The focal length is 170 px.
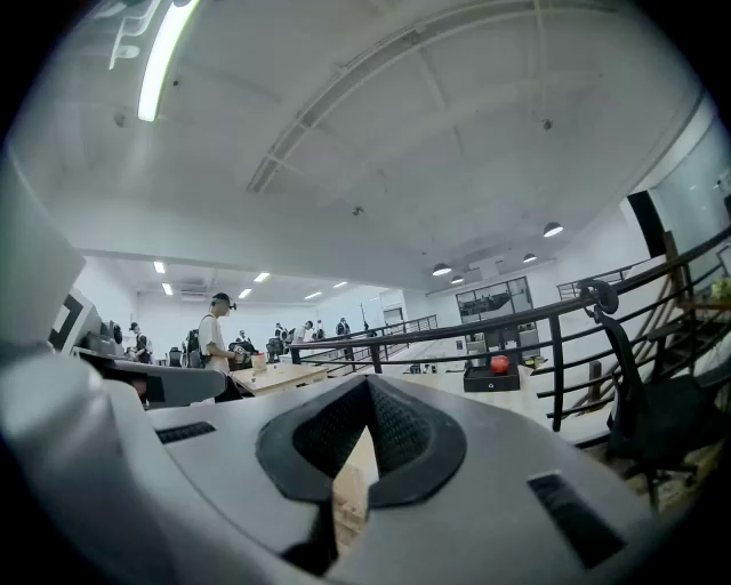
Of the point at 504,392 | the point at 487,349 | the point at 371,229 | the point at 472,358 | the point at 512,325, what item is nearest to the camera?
the point at 504,392

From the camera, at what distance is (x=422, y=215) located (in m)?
3.948

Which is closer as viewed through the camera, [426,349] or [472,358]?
[472,358]

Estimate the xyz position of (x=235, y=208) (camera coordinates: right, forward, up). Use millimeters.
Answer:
(-2015, 2095, 1253)

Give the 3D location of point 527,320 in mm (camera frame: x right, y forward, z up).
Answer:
(1011, 862, -189)

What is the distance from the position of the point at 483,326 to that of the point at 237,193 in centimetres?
352.5

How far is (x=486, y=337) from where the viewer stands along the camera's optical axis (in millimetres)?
6658

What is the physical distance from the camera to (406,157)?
8.203 feet

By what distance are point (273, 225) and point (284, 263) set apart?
673 millimetres

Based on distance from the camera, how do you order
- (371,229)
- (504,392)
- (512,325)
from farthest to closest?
1. (371,229)
2. (512,325)
3. (504,392)

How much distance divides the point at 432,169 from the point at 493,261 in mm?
4776

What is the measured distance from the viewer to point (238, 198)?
6.989 feet

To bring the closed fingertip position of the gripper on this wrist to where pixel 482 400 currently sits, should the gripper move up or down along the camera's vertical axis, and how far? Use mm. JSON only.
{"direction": "down", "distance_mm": 384}

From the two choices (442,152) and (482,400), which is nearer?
(482,400)

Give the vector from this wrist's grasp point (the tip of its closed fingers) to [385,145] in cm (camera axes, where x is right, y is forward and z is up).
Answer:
(27.9, 216.3, 237.3)

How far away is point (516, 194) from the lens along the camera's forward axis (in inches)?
123.84

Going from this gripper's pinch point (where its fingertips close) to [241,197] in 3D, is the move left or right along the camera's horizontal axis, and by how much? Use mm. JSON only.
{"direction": "left", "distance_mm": 2002}

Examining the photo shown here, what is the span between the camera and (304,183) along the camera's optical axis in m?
2.653

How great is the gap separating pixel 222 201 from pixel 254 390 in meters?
2.597

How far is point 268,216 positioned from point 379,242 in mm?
2898

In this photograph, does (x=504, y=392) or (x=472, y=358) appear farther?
(x=472, y=358)

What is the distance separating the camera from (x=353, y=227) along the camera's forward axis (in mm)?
3921

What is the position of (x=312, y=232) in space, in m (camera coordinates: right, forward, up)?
(-1.075, 3.129, 1.120)

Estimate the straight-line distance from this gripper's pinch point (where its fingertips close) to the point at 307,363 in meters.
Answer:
2.583

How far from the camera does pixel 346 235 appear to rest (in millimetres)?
3754

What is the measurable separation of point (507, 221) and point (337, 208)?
4867mm

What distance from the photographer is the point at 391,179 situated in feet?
9.691
